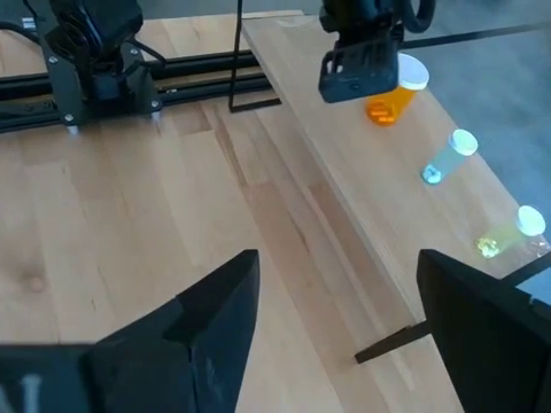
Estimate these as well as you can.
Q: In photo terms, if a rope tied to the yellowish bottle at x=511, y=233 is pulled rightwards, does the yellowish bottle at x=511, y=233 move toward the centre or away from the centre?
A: Away from the centre.
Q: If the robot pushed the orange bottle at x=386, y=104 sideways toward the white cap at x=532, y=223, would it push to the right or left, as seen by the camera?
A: Right.
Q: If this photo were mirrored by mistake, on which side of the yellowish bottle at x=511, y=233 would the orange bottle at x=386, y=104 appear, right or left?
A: Right.
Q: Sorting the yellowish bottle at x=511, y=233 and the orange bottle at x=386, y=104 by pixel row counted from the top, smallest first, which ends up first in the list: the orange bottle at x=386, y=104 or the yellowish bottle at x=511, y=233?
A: The orange bottle.
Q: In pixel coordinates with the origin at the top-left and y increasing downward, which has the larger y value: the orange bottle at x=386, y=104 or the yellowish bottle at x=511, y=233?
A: The yellowish bottle.
